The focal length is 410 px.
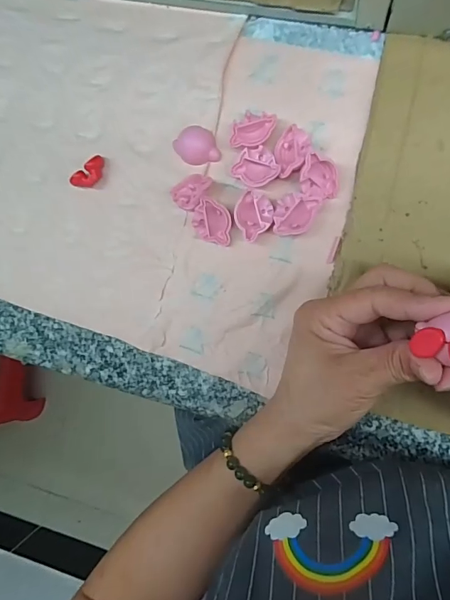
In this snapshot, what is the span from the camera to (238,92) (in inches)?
12.17

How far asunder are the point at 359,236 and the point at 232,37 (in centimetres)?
18.0

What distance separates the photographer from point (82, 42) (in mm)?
336

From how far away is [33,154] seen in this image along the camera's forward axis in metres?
0.343

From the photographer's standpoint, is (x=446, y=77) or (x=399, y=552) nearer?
(x=399, y=552)

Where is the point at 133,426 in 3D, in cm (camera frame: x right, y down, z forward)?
(-28.0, 38.6, 127.9)

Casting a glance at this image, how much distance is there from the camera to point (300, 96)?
0.299 meters

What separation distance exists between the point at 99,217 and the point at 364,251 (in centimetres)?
20.9

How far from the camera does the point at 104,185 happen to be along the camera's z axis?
0.339 meters

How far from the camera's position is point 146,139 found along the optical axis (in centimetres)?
32.3

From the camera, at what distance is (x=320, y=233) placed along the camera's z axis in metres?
0.298

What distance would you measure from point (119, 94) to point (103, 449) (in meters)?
1.136

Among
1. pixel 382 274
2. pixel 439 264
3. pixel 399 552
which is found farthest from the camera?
pixel 439 264

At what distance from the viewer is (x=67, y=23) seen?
0.339 m

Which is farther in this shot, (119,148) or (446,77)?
(119,148)

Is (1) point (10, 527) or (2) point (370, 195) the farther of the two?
(1) point (10, 527)

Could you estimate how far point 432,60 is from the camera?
10.60 inches

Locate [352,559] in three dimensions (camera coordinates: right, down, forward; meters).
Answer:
(0.063, 0.127, 0.200)

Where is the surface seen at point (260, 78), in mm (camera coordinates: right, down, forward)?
(27, -169, 306)

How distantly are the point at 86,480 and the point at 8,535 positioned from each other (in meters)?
0.240

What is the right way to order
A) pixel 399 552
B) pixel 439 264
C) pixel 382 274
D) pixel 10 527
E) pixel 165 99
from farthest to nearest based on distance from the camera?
1. pixel 10 527
2. pixel 165 99
3. pixel 439 264
4. pixel 382 274
5. pixel 399 552

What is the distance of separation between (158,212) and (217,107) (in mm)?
92

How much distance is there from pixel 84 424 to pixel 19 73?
3.537 feet
